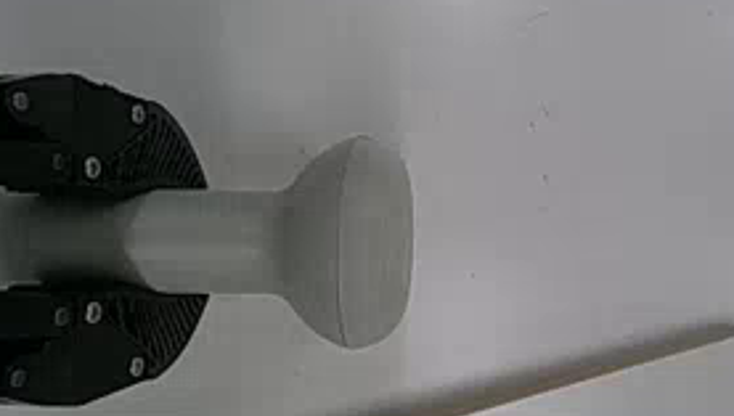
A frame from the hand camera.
**Question:** Estimate the distance between the camera and point (435, 176). I need it in centimeters.
**Answer:** ~28.3cm.

**Question:** Estimate the distance between the camera and point (261, 176). I need it in centimeters.
**Answer:** ~24.5cm.

**Question:** Estimate the distance between the camera and point (584, 25). I need it in centimeters.
**Answer:** ~32.8cm.

